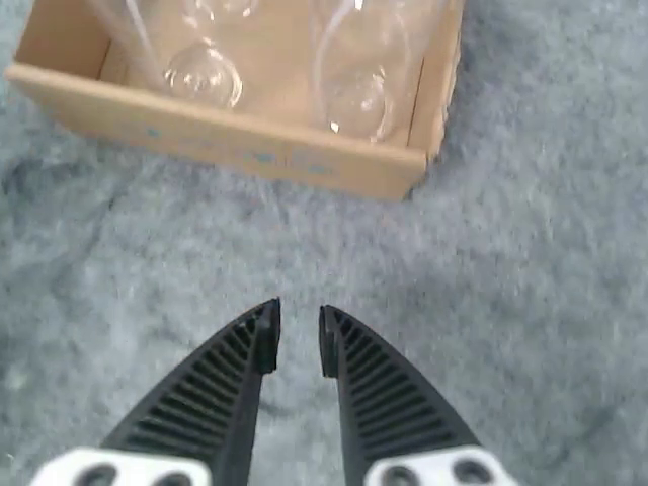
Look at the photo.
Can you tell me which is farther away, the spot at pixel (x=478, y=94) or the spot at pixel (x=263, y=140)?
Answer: The spot at pixel (x=478, y=94)
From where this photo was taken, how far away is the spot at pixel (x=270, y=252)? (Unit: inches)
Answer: 8.0 inches
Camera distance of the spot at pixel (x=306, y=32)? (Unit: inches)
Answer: 8.8 inches
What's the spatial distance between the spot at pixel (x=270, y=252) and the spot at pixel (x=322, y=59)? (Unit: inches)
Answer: 3.8 inches
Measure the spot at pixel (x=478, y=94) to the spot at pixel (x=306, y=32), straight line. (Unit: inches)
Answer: 3.5 inches
